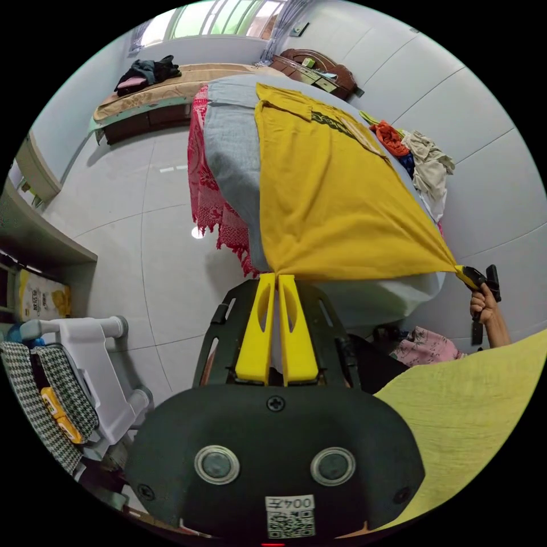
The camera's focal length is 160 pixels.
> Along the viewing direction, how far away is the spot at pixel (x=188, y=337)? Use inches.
It's roughly 37.4 inches from the lens.
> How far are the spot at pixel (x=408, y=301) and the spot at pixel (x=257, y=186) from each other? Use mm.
The distance is about 475 millimetres.
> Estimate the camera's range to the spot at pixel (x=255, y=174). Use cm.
Around 26.2 centimetres.
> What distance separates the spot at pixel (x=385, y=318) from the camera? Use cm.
It's 41.1 centimetres away.
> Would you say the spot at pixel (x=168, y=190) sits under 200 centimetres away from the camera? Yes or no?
Yes.
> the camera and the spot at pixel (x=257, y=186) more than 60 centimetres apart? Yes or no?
No.
